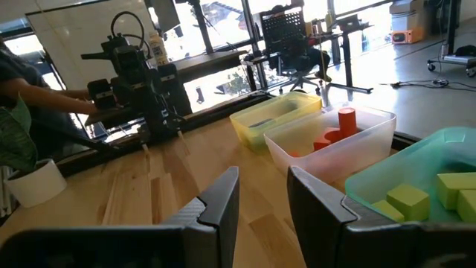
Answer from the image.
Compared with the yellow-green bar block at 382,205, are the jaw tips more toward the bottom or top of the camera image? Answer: The jaw tips are closer to the top edge than the yellow-green bar block at 382,205.
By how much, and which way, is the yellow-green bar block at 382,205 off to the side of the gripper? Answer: Probably 14.5 cm to the right.
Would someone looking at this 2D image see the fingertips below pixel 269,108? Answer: Yes.
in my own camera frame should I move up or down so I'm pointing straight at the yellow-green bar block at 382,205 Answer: Shift down, then it points at the yellow-green bar block at 382,205.
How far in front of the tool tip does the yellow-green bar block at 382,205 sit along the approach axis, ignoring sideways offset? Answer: Still 12.6 cm.
